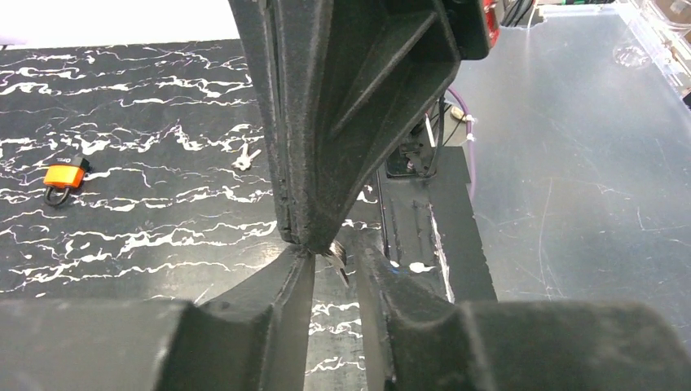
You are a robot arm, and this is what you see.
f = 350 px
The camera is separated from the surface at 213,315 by 4 cm.
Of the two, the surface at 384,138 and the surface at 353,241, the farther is the surface at 353,241.
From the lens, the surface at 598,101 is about 56 cm away.
